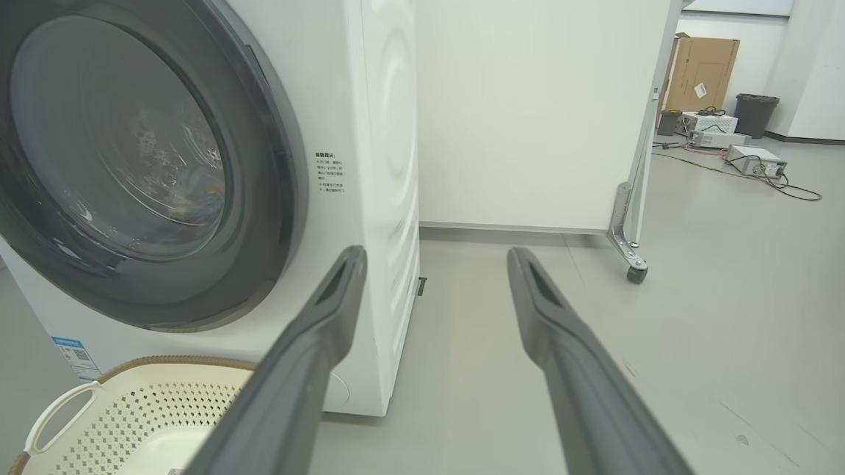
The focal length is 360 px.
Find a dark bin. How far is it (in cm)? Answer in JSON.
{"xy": [754, 114], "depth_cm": 235.7}
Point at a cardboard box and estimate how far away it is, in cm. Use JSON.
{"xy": [702, 74], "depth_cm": 239.5}
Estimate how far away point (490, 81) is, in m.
0.870
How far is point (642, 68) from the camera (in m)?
0.845
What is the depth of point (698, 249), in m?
1.075
